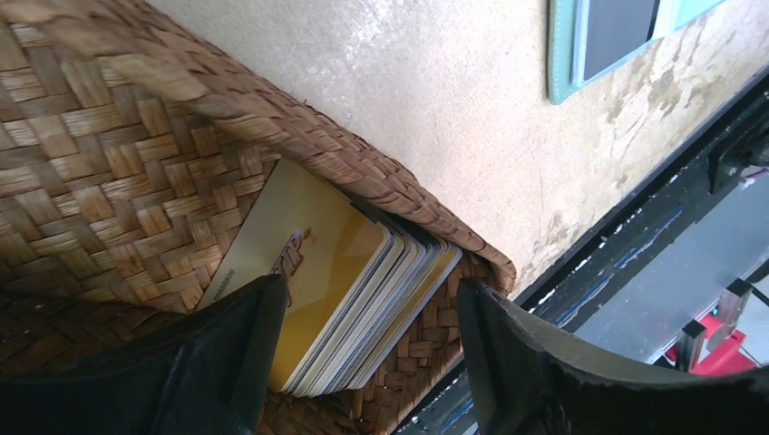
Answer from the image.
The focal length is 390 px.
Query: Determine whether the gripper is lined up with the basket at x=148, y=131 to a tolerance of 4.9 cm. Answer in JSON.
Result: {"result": false}
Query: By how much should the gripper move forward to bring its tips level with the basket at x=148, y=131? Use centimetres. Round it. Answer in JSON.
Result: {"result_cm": 3}
